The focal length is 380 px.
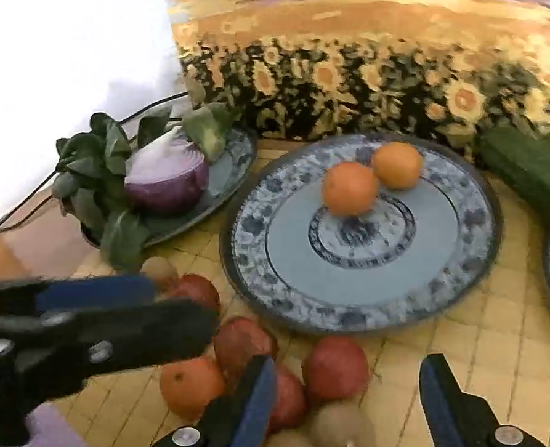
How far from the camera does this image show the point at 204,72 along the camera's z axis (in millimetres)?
358

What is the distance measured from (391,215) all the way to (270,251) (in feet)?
0.268

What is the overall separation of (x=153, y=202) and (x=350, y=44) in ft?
0.607

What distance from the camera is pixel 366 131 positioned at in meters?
0.305

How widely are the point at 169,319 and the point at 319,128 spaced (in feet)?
0.852

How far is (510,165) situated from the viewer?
19.2 cm

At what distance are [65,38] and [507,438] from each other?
507mm

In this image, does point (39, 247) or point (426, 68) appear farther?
point (39, 247)

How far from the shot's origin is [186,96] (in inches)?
16.47

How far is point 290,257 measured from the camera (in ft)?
0.774

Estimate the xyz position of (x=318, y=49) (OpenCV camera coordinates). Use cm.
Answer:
(2.9, -14.0, 28.1)

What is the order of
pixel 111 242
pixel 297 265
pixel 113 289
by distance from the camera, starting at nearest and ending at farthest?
pixel 113 289 < pixel 297 265 < pixel 111 242

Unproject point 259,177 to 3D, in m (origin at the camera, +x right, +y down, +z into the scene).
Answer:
(-0.012, -0.034, 0.285)

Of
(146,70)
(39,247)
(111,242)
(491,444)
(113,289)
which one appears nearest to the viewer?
(491,444)

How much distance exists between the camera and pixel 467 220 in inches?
8.44

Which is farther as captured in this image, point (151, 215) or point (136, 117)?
point (136, 117)

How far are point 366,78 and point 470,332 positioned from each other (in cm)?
20.2

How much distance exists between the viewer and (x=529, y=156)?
0.184 m

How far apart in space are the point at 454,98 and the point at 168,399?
0.266m

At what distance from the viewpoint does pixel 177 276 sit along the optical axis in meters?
0.252

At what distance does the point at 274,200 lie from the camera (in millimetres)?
275

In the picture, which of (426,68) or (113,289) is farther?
(426,68)

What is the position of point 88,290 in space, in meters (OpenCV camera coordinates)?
(-0.081, 0.026, 0.147)
